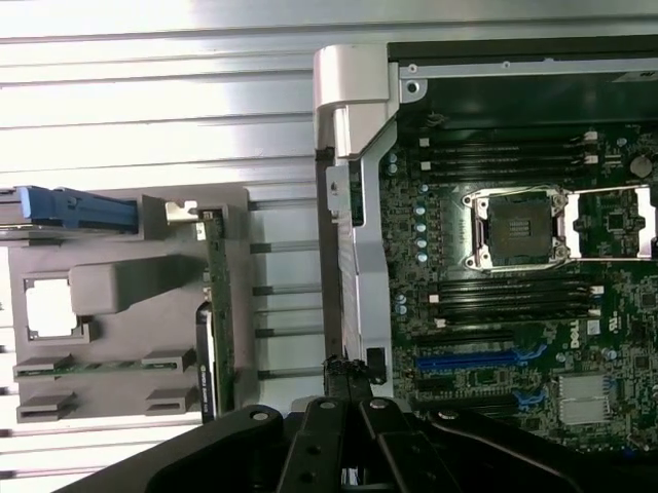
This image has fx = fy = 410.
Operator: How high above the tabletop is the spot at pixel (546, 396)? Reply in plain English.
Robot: It's 0.6 in up.
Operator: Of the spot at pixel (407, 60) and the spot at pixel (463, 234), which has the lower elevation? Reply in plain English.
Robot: The spot at pixel (463, 234) is lower.
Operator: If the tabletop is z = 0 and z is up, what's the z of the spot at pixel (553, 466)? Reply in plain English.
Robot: Its height is 11.7 in.
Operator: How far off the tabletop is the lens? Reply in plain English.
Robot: It's 14.8 in up.
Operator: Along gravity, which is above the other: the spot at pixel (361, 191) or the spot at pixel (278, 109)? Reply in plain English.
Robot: It's the spot at pixel (361, 191).
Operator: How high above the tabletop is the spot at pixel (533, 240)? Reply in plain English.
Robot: It's 0.7 in up.
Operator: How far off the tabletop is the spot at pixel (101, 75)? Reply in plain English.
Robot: Its height is 0.0 in.
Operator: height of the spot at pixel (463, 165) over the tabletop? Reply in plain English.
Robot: Its height is 0.7 in.
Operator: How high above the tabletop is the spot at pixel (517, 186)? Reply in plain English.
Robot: Its height is 0.7 in.
